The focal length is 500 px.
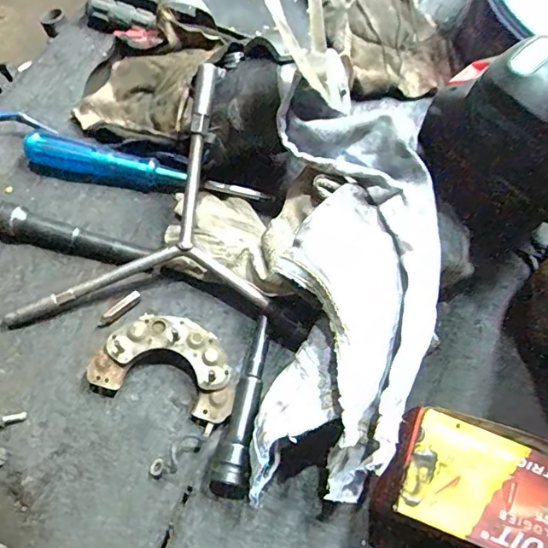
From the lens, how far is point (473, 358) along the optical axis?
36.7 centimetres

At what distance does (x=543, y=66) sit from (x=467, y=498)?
0.254 metres

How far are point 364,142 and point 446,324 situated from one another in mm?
149

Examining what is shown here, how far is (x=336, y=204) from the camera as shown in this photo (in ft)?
1.084

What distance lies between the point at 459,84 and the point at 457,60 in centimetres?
16.1

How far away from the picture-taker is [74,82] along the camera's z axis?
0.443 metres

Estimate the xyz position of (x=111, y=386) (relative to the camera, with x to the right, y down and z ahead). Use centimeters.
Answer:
(-10.6, 7.3, 32.5)

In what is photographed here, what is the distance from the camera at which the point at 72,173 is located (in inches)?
15.89

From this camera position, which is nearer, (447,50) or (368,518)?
(368,518)

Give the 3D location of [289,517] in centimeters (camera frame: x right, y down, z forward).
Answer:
(1.0, 15.3, 31.2)

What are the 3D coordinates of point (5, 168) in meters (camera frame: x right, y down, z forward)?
(-0.218, -0.085, 0.402)

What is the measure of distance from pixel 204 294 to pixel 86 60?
0.856 ft

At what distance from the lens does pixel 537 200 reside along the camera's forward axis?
346 millimetres

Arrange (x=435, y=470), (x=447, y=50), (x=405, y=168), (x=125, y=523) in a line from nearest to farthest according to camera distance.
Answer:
(x=435, y=470) → (x=125, y=523) → (x=405, y=168) → (x=447, y=50)

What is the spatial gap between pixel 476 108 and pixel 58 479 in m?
0.360

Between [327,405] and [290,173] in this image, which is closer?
[327,405]

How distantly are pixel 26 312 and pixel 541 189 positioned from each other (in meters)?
0.364

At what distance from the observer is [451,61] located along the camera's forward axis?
18.73 inches

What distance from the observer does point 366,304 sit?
29.2 cm

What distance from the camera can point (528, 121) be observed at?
31.2 centimetres

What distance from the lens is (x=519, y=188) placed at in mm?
346

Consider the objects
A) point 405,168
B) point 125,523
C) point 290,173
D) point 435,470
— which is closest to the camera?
point 435,470

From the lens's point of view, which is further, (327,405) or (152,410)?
(152,410)
